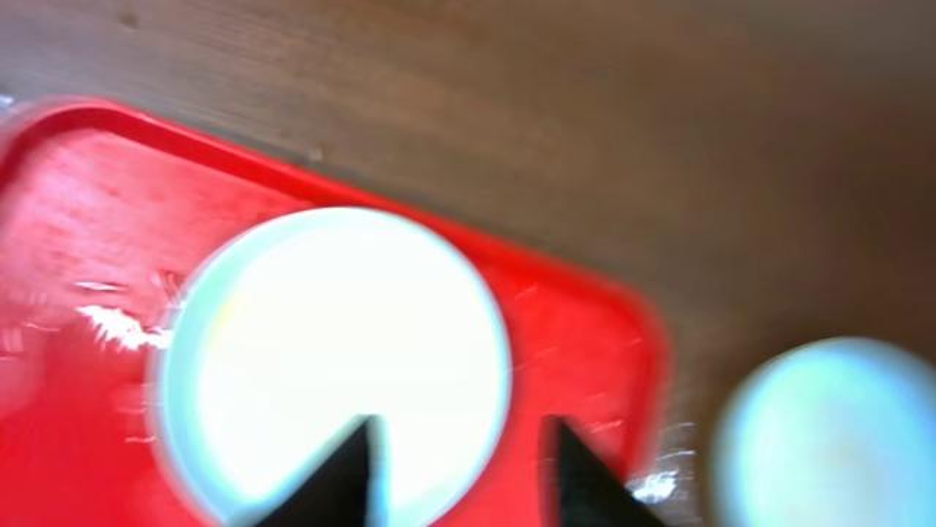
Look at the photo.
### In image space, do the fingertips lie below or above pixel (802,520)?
above

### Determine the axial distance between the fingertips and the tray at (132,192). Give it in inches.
7.5 in

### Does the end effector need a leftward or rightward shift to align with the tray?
left

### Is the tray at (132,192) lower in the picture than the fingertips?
no

